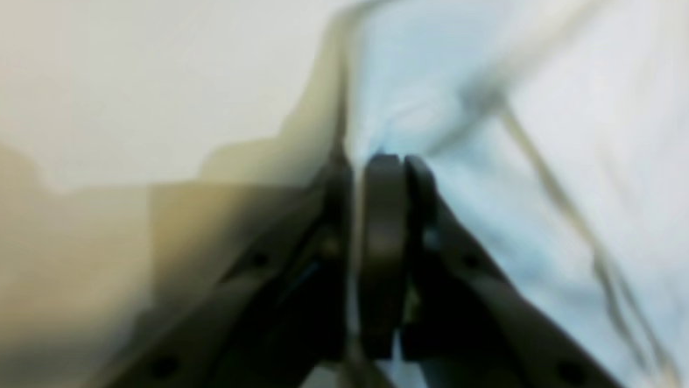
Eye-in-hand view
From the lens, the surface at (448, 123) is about 0.122 m away.
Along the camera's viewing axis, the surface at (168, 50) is 0.108 m out.
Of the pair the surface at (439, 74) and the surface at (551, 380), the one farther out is the surface at (439, 74).
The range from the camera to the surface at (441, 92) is 0.119 m.
